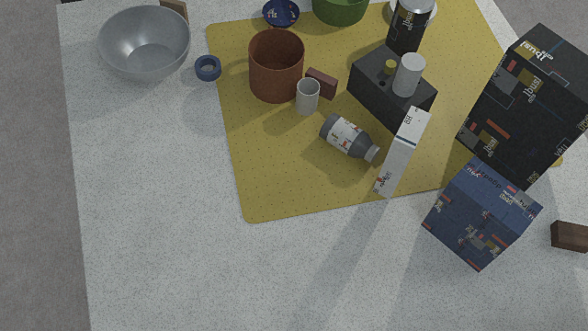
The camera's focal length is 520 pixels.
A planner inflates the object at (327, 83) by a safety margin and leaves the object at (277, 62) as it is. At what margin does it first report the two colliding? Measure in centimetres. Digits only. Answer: 0.5
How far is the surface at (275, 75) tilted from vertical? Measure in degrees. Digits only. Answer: 0
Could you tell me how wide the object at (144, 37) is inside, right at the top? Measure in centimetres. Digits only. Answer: 15.7
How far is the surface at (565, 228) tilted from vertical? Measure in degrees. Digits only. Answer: 90
